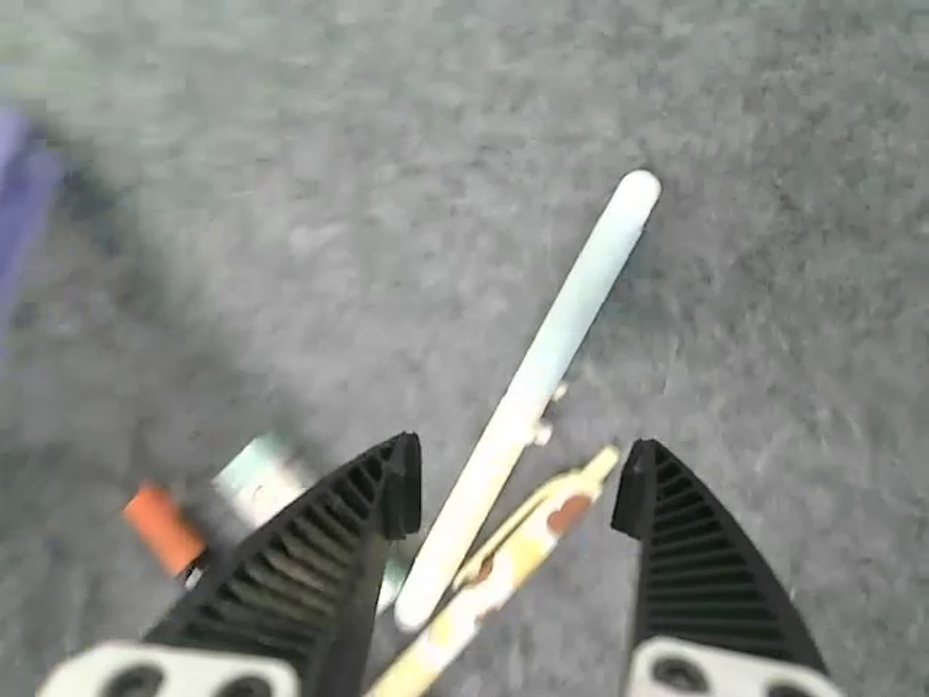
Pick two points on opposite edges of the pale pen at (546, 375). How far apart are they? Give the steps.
True size ~ 15.0 cm
Edge pixels: (408, 631), (654, 177)
Size in the image = sqrt((654 - 408)**2 + (631 - 177)**2) = 516 px
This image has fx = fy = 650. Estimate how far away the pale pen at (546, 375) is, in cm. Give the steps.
Depth = focal length * true size / size in the image = 650 * 15.0 / 516 = 18.9 cm
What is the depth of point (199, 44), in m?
0.20
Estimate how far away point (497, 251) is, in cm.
19.6
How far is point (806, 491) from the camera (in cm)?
18.8
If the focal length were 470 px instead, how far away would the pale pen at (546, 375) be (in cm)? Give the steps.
Depth = focal length * true size / size in the image = 470 * 15.0 / 516 = 13.7 cm
